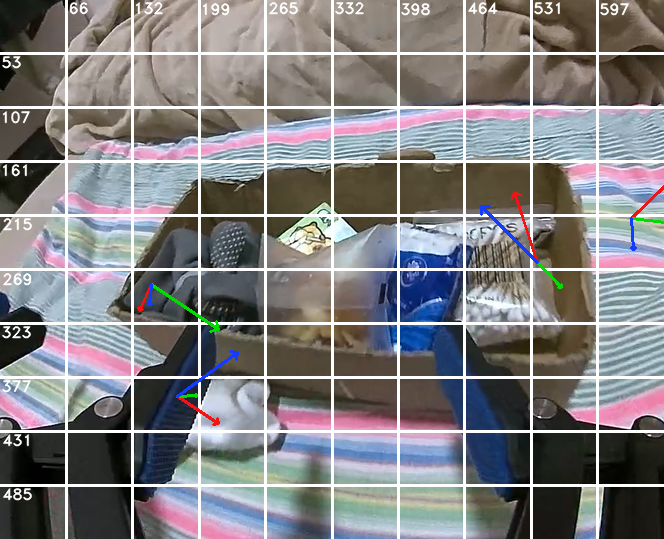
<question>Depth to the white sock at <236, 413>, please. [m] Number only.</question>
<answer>0.192</answer>
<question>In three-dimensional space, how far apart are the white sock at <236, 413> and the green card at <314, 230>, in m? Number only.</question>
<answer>0.118</answer>
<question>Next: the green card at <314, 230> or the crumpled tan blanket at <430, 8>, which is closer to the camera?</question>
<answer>green card</answer>
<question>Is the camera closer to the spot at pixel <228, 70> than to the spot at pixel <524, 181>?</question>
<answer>no</answer>
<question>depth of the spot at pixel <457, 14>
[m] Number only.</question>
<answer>0.292</answer>
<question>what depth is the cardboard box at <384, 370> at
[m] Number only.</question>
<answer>0.169</answer>
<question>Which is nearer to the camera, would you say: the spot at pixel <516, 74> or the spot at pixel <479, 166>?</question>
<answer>spot at pixel <479, 166></answer>
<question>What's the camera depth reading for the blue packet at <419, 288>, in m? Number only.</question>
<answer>0.190</answer>
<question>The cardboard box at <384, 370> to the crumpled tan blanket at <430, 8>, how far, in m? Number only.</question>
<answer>0.312</answer>
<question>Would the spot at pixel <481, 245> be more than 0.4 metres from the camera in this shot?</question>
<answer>no</answer>
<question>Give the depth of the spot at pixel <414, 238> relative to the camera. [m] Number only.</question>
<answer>0.197</answer>
